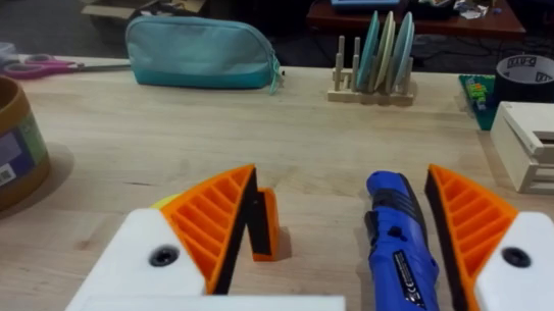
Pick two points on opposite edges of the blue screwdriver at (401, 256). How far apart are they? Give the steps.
True size ≈ 5.1 cm
Edge pixels: (368, 260), (430, 253)
Apparent size = √((430 - 368)² + (260 - 253)²) = 62 px
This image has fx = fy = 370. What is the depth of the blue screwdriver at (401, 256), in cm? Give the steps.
Depth = focal length × true size / apparent size = 370 × 5.1 / 62 = 30.4 cm
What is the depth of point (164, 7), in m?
2.992
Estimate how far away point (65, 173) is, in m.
0.427
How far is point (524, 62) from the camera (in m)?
0.559
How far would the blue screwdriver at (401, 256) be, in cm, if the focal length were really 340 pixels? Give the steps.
Depth = focal length × true size / apparent size = 340 × 5.1 / 62 = 28.0 cm
